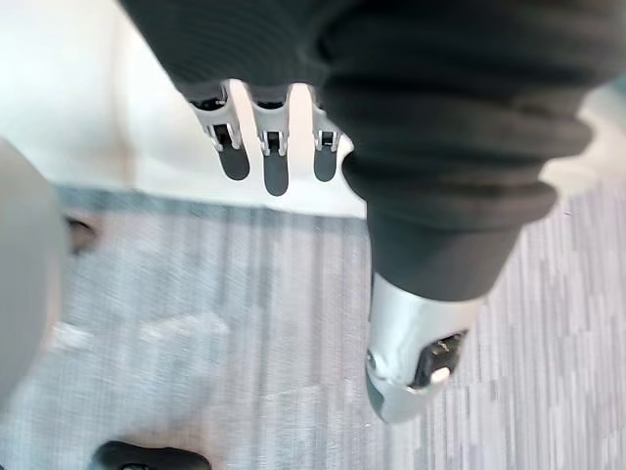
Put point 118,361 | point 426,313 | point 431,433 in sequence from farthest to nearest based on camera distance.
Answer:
point 431,433
point 118,361
point 426,313

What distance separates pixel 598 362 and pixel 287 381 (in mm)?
1304

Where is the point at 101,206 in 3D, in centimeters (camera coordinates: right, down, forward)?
(-36.0, -5.9, 48.8)

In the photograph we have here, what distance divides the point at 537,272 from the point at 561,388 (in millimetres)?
411

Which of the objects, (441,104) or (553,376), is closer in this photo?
(441,104)

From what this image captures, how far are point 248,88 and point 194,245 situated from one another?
46.1cm

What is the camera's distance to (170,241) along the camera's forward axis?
530 mm

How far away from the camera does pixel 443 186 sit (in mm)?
55

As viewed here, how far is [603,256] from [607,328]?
11.92 inches

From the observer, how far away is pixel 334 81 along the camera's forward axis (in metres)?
0.053

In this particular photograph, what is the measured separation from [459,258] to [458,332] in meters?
0.030

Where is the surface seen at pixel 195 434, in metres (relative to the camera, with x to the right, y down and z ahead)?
(-0.218, 0.332, 0.515)

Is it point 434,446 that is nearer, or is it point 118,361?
point 118,361

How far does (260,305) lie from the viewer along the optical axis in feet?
1.901

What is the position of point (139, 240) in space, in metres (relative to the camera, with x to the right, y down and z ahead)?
(-0.312, -0.003, 0.511)

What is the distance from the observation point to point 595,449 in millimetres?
1099

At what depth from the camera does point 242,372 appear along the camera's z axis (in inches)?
21.79

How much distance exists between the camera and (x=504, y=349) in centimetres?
89.4

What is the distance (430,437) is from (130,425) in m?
0.657

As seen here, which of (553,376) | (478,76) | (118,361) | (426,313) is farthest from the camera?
(553,376)

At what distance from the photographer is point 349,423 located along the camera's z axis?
638mm

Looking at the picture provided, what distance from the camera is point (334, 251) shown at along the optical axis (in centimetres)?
66.1
